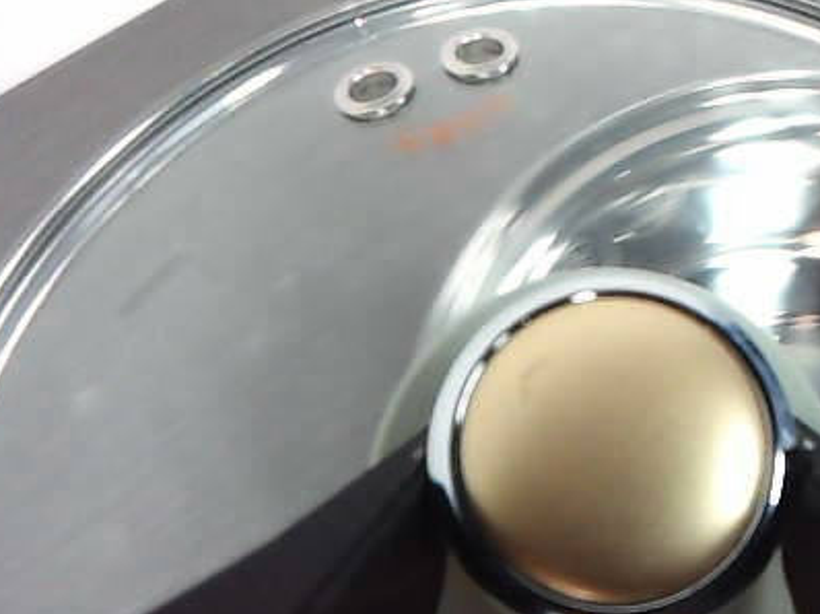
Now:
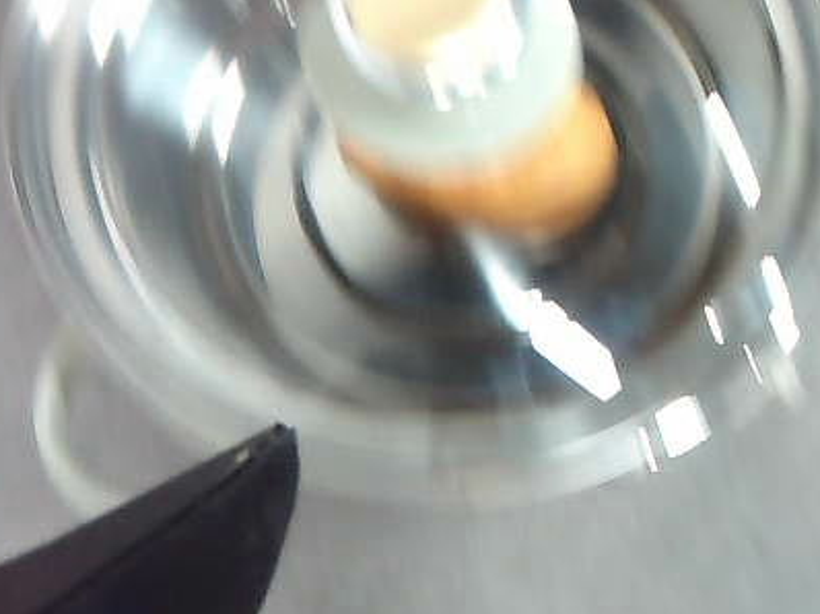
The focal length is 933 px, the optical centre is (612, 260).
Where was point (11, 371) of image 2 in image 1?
out of view
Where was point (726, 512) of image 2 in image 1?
out of view
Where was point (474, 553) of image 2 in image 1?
out of view
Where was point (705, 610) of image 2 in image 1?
out of view
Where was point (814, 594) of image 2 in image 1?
out of view
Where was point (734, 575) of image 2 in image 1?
out of view
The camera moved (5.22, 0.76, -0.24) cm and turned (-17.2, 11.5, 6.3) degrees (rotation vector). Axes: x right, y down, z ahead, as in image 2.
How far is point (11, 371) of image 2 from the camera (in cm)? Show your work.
Same point in image 1: out of view, so can't triangulate
Depth ≈ 38.9 cm
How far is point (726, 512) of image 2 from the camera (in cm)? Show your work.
Same point in image 1: out of view, so can't triangulate
Depth ≈ 39.7 cm
